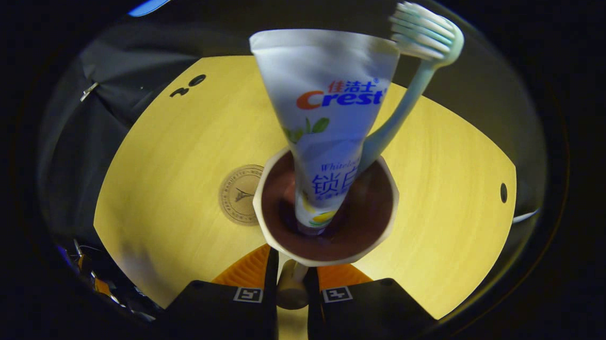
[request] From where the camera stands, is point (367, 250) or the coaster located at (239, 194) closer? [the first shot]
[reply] That would be point (367, 250).
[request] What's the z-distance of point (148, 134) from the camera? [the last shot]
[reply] Its depth is about 297 mm.
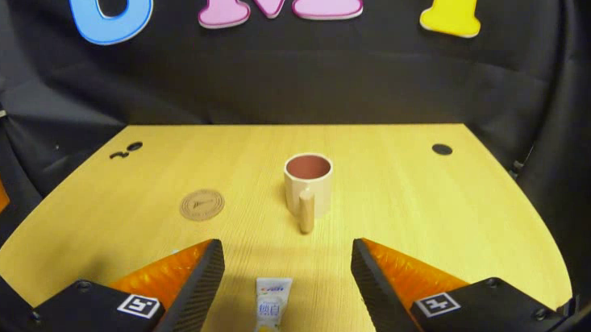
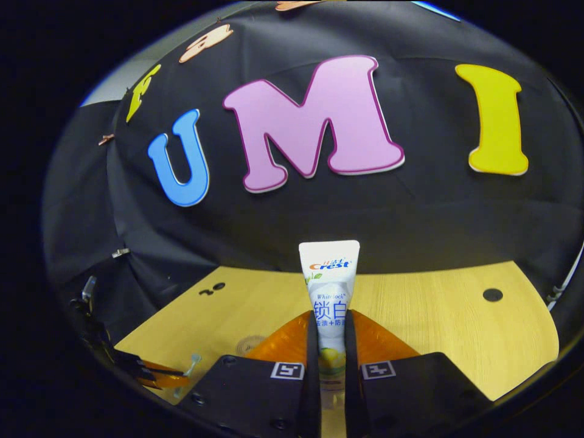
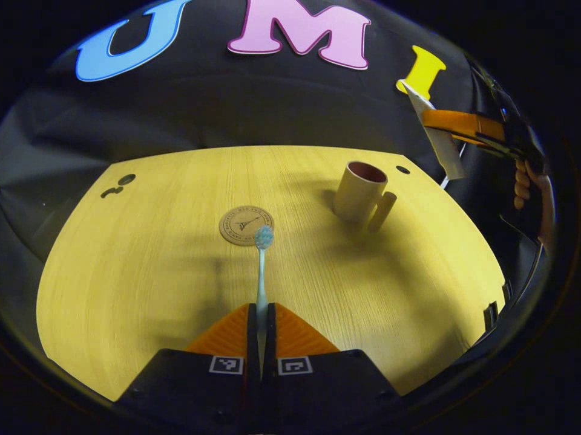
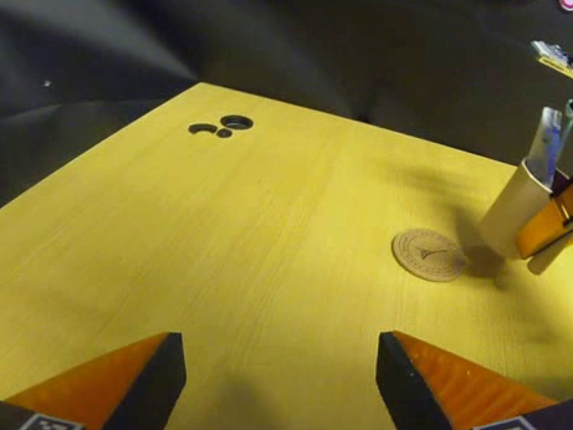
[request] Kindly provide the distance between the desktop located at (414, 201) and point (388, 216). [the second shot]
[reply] approx 63 mm
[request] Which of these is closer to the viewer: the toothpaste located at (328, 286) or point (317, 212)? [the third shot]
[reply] The toothpaste located at (328, 286), it seems.
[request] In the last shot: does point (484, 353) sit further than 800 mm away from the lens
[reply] nope
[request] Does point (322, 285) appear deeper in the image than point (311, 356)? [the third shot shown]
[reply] yep
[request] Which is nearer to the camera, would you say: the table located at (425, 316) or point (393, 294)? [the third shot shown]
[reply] That's the table located at (425, 316).
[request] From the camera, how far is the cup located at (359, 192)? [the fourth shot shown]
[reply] 294 mm, roughly.
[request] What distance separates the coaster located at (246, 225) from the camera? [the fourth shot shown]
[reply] 304 mm, roughly.
